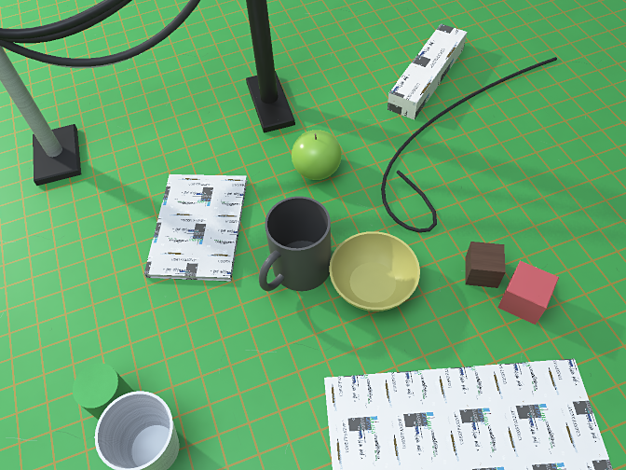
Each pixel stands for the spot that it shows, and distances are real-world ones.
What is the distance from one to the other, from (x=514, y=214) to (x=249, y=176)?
15.18 inches

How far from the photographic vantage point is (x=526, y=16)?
104.5 cm

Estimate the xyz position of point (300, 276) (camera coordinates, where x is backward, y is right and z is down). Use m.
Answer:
(-0.724, -0.016, 0.052)

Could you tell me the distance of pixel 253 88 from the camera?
0.952 meters

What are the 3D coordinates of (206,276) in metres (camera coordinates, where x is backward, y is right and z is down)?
(-0.763, -0.143, 0.056)

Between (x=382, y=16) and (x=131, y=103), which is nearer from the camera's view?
(x=131, y=103)

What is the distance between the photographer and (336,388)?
2.244 feet

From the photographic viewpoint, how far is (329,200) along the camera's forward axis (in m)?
0.838

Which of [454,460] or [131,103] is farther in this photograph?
[131,103]

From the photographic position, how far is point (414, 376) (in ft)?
2.261

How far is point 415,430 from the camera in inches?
25.78

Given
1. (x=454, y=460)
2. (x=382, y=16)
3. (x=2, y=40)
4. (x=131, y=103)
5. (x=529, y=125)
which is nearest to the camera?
(x=454, y=460)

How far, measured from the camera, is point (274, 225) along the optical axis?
73.1 cm

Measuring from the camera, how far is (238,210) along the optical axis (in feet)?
2.693

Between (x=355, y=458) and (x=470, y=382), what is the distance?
163mm

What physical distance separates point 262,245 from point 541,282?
36.0cm

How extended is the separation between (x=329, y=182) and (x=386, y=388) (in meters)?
0.318
